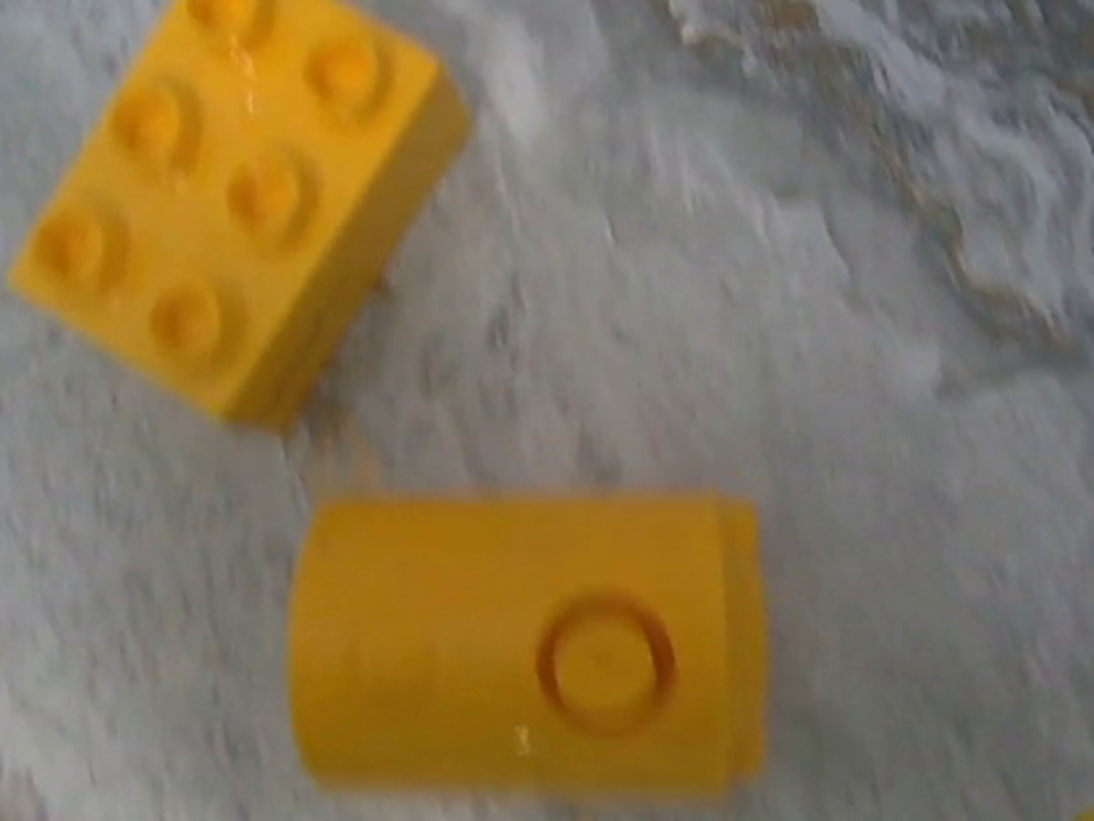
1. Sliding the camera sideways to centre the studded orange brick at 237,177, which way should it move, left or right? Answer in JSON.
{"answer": "left"}
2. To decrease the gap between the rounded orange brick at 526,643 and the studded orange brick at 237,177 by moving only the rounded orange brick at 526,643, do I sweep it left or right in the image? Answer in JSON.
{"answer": "left"}
